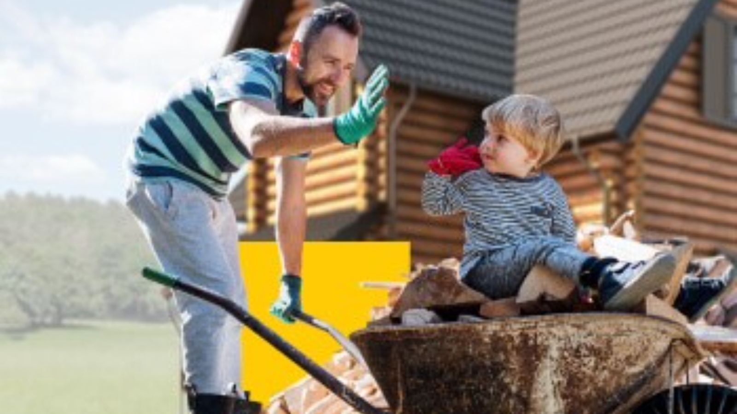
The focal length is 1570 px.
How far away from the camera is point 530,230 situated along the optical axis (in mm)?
4367

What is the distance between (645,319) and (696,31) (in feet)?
39.5

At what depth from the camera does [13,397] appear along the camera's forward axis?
664 inches

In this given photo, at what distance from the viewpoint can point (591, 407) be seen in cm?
411

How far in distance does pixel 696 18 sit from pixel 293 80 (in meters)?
11.4

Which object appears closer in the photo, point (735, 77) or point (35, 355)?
point (735, 77)

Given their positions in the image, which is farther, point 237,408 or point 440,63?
point 440,63

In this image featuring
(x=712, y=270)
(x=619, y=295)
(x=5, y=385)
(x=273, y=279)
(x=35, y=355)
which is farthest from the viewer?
(x=35, y=355)

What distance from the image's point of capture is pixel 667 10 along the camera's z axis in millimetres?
15695

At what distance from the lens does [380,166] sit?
15391 mm

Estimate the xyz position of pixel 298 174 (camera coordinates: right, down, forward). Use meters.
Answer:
(-0.24, -0.11, 5.37)

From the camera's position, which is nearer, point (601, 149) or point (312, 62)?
point (312, 62)

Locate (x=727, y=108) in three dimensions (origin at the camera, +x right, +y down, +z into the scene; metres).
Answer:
(3.77, -1.04, 16.52)

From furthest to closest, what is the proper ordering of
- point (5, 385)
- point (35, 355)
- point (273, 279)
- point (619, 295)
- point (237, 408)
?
point (35, 355) > point (5, 385) > point (273, 279) > point (237, 408) > point (619, 295)

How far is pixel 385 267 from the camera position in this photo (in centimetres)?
828

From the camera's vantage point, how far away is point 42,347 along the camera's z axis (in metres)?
27.8

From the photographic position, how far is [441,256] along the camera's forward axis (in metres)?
15.6

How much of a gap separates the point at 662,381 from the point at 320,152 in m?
12.4

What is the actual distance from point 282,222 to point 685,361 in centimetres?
171

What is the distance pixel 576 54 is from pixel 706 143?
165cm

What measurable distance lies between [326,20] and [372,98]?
81 centimetres

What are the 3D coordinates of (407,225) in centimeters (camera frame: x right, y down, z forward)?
(39, 18, 1541)

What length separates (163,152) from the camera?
4.98 meters
